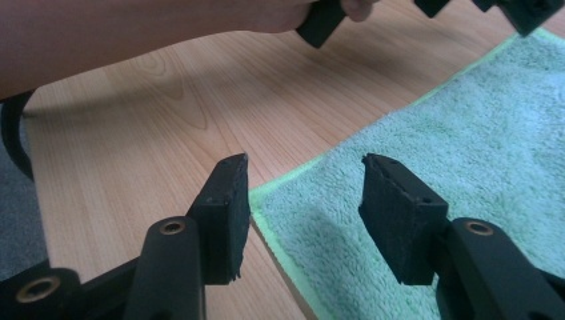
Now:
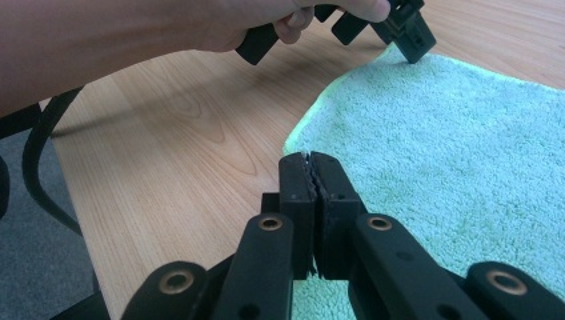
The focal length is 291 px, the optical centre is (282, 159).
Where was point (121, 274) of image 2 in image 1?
[63, 213]
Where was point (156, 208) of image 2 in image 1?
[106, 157]
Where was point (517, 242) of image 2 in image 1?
hidden
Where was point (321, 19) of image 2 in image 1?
out of view
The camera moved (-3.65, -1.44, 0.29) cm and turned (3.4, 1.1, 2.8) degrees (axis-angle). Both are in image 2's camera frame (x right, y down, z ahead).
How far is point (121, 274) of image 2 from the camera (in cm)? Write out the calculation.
In image 1: (63, 213)
Lens distortion: small
Corrected for the turn = (63, 213) rotated by (-3.4, -1.1, -2.8) degrees = (54, 243)
Parallax in x = 54 - 121 = -67 px
Pixels from centre = 54 - 282 = -228 px
Depth = (focal length · move right - pixels from centre · move ahead) / parallax = (291 · (-3.65) - (-228) · 0.29) / (-67) = (-1062.15 - (-66.12)) / (-67) = -996.03 / (-67) = 14.9 cm
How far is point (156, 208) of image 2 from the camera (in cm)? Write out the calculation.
In image 1: (106, 157)
Lens distortion: small
Corrected for the turn = (106, 157) rotated by (-3.4, -1.1, -2.8) degrees = (98, 183)
Parallax in x = 98 - 156 = -58 px
Pixels from centre = 98 - 282 = -184 px
Depth = (focal length · move right - pixels from centre · move ahead) / parallax = (291 · (-3.65) - (-184) · 0.29) / (-58) = (-1062.15 - (-53.36)) / (-58) = -1008.79 / (-58) = 17.4 cm
